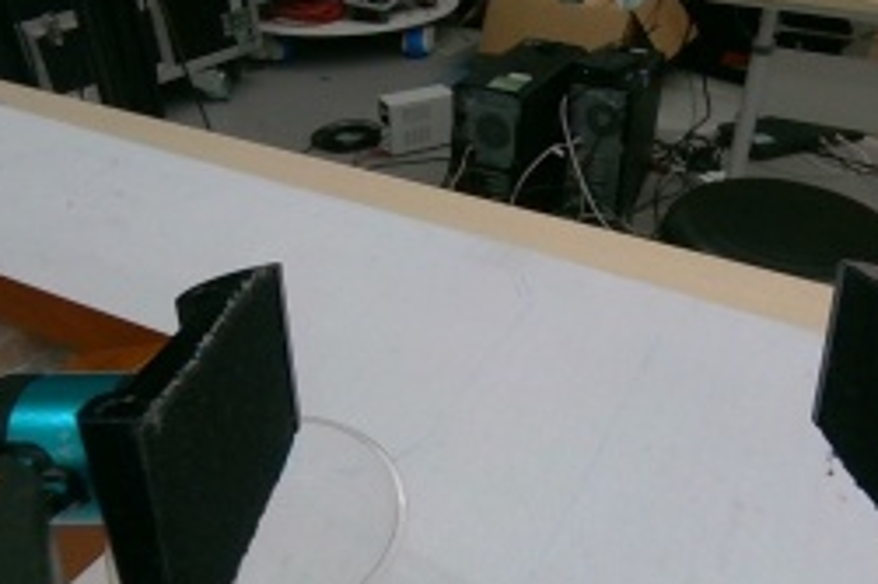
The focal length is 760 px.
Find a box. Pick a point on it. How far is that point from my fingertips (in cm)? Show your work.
Where the fingertips would meet: pixel (556, 396), depth ≈ 11.2 cm
Box: pixel (554, 8), depth ≈ 258.2 cm
Ahead = object depth - fingertip depth = 258.2 - 11.2 = 247.0 cm
Right of the fingertips ≈ 18.8 cm
Down from the fingertips ≈ -117.5 cm
Total distance = √(ahead² + right² + down²) = √(247.0² + 18.8² + (-117.5)²) = 274.2 cm
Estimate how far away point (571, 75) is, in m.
1.827
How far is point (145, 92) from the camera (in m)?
1.571
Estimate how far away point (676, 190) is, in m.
2.107
